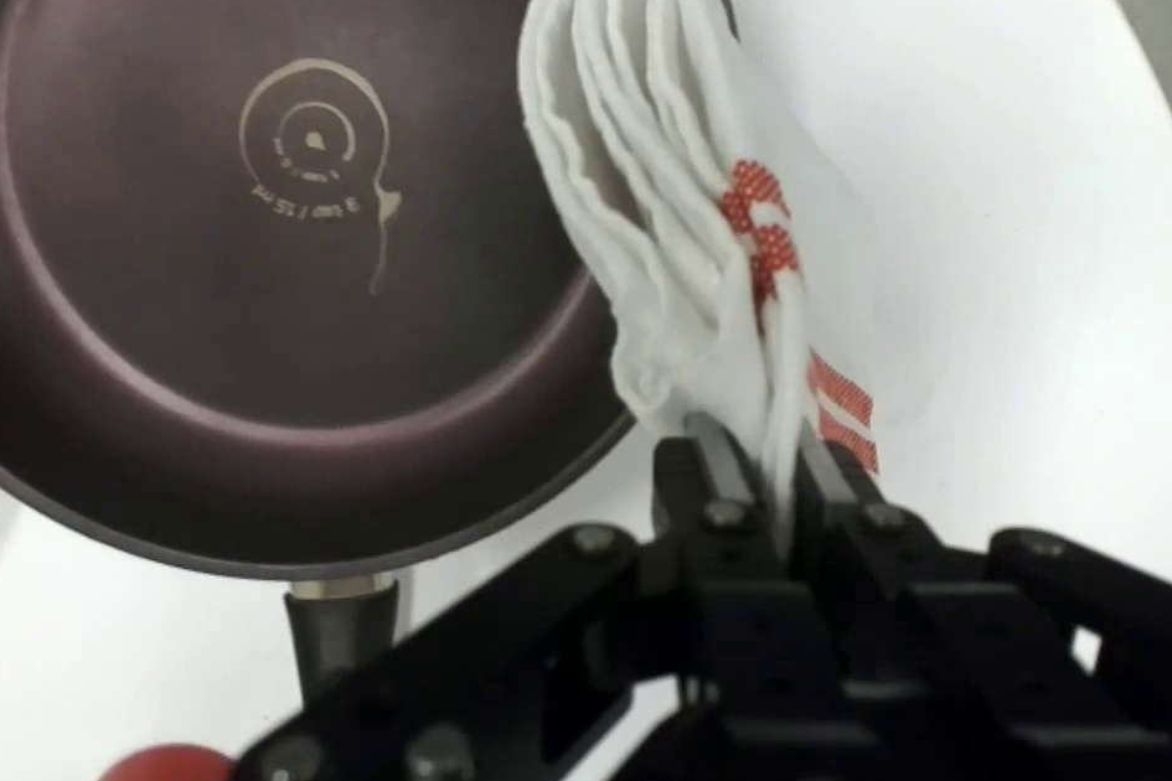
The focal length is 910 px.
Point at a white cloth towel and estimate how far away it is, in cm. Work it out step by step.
Location: (707, 207)
Edge pixels: (578, 251), (830, 164)
Apparent size = √((830 - 578)² + (251 - 164)²) = 267 px
Real size ≈ 5.1 cm
Distance from the camera = focal length × real size / apparent size = 910 × 5.1 / 267 = 17.4 cm
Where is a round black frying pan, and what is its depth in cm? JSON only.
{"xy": [222, 300], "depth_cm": 36.4}
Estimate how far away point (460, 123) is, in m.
0.360
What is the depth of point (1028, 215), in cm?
38.4
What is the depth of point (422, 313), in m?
0.375
